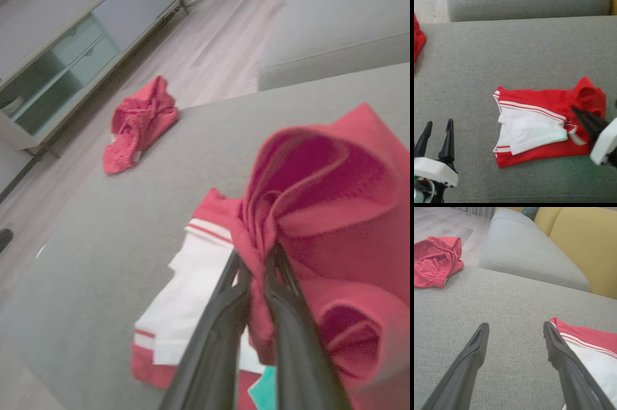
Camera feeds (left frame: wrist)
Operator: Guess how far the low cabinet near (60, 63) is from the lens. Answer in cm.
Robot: 214.4
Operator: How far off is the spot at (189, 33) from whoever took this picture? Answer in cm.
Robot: 243.7
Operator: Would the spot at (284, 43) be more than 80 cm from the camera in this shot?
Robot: Nope
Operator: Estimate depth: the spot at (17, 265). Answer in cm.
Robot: 145.5
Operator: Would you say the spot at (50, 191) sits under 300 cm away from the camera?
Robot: Yep
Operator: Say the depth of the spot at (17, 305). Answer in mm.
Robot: 465
